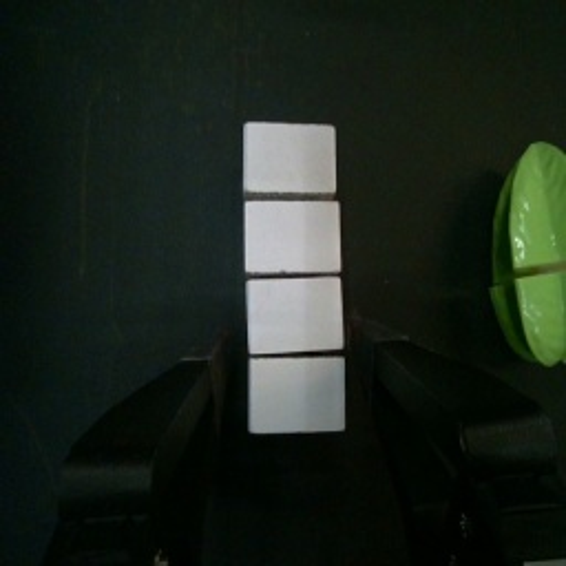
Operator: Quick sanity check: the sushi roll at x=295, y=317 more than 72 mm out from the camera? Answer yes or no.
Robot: Yes
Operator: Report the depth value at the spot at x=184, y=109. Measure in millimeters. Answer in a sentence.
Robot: From the look of it, the spot at x=184, y=109 is 167 mm from the camera.
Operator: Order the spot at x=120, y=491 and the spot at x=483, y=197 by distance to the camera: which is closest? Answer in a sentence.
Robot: Of the spot at x=483, y=197 and the spot at x=120, y=491, the one nearer the lens is the spot at x=120, y=491.
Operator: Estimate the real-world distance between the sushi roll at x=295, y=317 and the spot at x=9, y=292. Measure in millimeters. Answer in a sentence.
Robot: The segment joining the sushi roll at x=295, y=317 and the spot at x=9, y=292 has a length of 131 mm.
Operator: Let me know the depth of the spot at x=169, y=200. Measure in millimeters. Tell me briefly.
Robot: The camera depth at the spot at x=169, y=200 is 164 mm.
